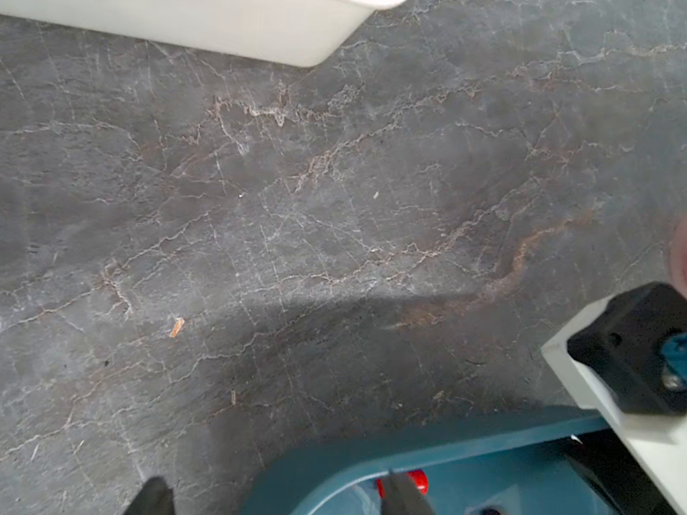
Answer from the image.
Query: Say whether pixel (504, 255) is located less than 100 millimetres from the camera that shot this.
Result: No
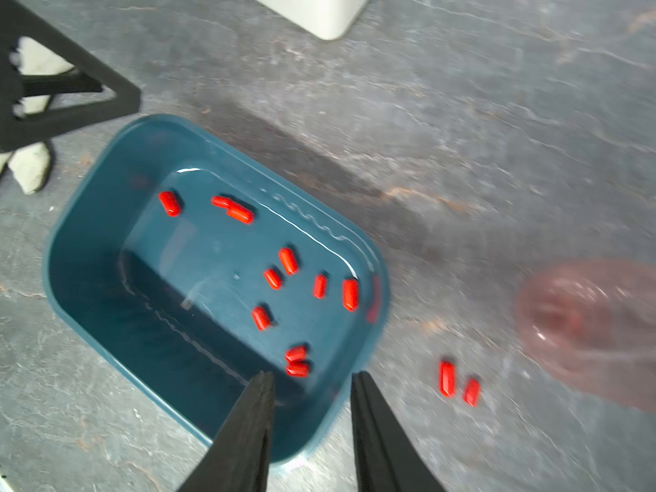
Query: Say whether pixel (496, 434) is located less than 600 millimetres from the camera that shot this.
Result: Yes
